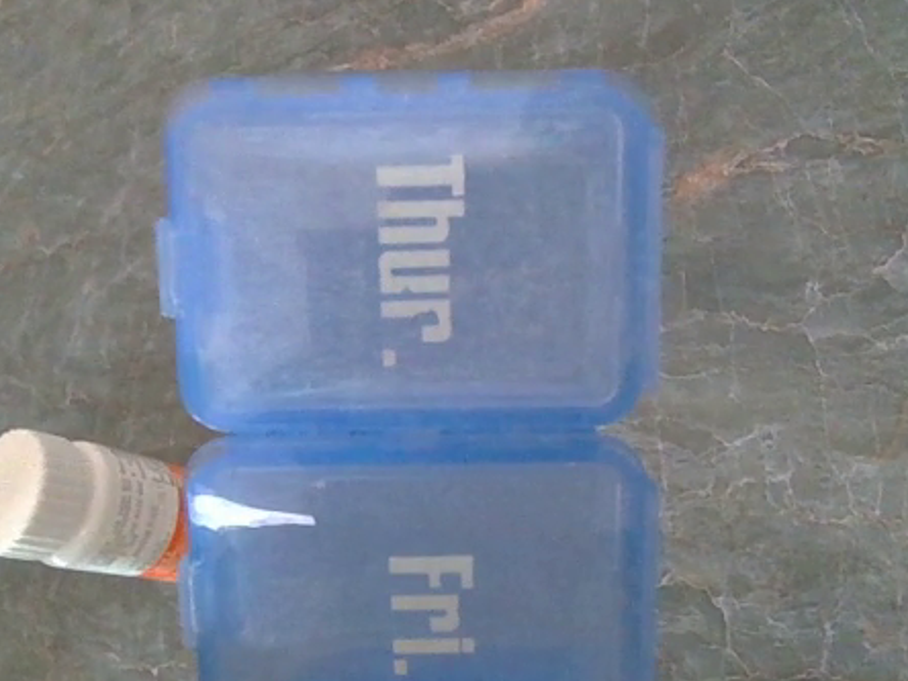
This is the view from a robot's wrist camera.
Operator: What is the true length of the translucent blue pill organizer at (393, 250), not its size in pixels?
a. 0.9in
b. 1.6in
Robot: b
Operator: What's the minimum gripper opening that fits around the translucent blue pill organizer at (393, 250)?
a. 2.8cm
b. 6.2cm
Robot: a
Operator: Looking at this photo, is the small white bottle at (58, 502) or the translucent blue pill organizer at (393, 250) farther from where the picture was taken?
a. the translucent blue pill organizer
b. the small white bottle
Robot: b
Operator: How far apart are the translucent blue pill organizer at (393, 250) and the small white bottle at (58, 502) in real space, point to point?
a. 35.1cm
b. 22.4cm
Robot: b
